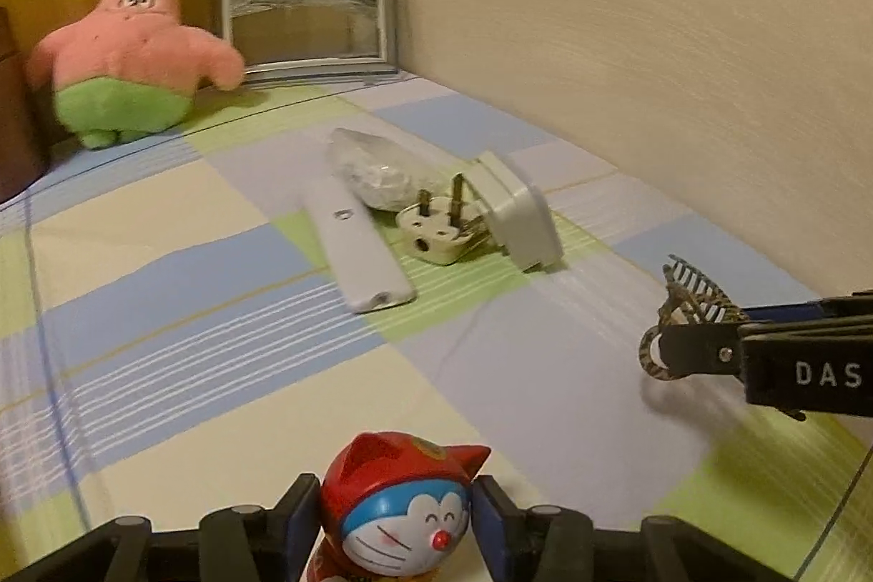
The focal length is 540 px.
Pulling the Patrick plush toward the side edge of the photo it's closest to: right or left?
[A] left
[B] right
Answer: [A] left
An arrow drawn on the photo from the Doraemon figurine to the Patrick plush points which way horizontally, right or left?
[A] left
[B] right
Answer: [A] left
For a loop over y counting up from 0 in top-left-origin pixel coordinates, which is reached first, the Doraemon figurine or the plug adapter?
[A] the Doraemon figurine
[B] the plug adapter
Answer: [B] the plug adapter
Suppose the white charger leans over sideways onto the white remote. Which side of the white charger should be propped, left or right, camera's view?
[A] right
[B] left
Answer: [B] left
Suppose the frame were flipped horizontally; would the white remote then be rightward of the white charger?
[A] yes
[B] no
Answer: [A] yes
